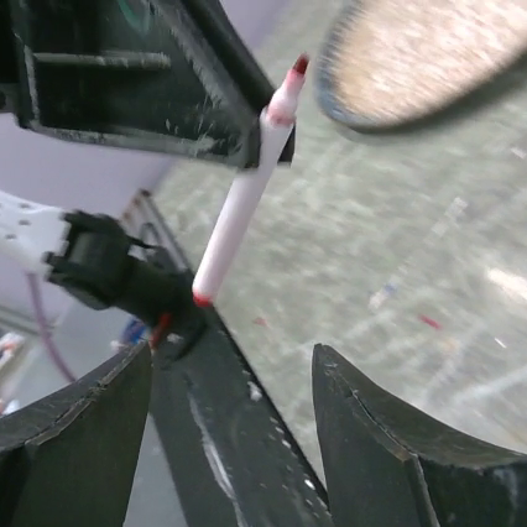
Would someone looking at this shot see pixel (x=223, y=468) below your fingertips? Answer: Yes.
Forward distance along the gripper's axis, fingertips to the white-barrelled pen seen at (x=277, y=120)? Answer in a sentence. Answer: The approach depth from the fingertips to the white-barrelled pen seen at (x=277, y=120) is about 3.3 cm.
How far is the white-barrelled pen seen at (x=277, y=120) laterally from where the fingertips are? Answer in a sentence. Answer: I need to move sideways to line up with the white-barrelled pen seen at (x=277, y=120), and the move is 1.3 cm to the right.
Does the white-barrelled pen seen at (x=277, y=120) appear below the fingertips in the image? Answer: No.
